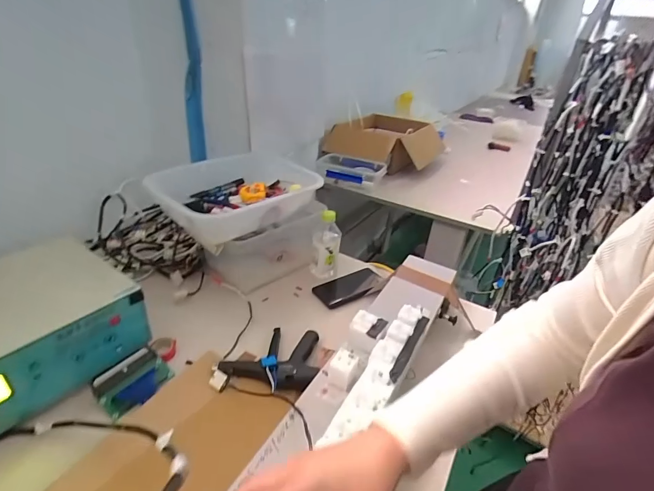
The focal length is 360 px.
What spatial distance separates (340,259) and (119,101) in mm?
810

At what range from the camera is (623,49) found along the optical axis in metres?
0.859

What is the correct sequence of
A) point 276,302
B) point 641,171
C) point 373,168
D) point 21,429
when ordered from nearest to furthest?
1. point 21,429
2. point 276,302
3. point 641,171
4. point 373,168

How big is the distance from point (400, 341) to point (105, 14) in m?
0.991

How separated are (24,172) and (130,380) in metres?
1.074

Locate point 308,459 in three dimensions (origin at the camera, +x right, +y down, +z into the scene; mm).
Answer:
(-15, 177, 301)

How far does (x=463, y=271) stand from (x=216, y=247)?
214.4 centimetres

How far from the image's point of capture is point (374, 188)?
1.441 meters

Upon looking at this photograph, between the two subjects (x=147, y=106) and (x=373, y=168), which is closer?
(x=147, y=106)

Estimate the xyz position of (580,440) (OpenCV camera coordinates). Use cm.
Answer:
(16.5, 12.7, 23.7)

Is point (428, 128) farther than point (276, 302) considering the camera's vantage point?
Yes

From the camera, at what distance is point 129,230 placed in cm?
89.8

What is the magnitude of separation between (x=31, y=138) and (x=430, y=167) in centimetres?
152.2

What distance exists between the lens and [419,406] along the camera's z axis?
34.2cm

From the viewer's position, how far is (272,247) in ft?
2.761

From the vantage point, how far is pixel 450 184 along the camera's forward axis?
1.783m

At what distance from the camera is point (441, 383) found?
0.364m

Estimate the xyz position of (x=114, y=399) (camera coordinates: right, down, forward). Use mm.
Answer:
(-317, 229, 543)

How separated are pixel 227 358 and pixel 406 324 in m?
0.322

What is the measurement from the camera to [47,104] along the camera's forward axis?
1.087 metres

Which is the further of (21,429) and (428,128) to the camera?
(428,128)

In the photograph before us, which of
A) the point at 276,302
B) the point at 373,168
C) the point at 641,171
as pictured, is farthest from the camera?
the point at 373,168

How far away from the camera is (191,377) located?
605 mm
